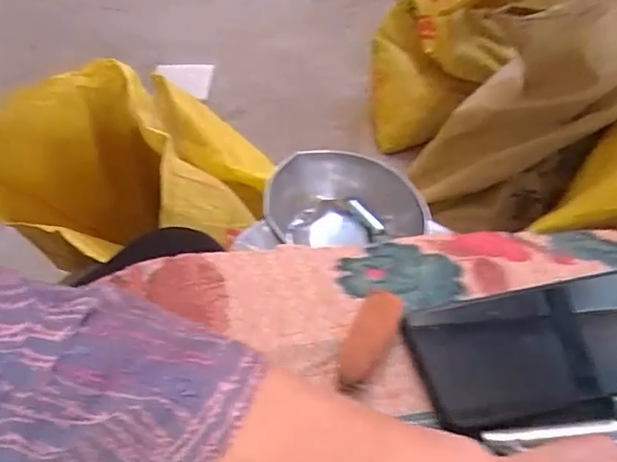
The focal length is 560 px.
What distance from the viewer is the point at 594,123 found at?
0.768 metres

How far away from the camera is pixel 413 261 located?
44.6 cm

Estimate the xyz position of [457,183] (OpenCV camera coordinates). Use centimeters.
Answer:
(22.4, -7.9, 92.5)

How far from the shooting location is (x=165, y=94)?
902mm

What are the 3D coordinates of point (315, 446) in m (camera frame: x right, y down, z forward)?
(0.001, 0.097, 0.265)

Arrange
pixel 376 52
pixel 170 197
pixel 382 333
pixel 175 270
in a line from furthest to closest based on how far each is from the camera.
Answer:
1. pixel 376 52
2. pixel 170 197
3. pixel 175 270
4. pixel 382 333

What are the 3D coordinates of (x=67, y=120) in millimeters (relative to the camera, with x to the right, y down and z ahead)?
(-307, -141, 658)

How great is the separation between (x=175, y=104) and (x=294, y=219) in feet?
1.511

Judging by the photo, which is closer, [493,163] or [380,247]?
[380,247]

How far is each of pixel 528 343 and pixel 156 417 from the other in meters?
0.241

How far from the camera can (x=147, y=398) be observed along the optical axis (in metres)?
0.250

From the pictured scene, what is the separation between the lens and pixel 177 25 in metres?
1.441

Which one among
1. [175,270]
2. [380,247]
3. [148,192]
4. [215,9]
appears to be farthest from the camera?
[215,9]

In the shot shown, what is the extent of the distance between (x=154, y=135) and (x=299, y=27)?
106.8cm

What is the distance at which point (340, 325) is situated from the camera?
0.388m

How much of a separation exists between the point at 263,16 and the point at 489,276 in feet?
4.002

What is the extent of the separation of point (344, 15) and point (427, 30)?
419mm

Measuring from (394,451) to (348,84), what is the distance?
49.06 inches

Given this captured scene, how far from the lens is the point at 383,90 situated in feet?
4.006

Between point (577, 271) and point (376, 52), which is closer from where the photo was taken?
point (577, 271)

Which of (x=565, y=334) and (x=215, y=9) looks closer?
(x=565, y=334)

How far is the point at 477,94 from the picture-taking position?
3.075 feet

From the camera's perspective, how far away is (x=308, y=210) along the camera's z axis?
0.555 metres
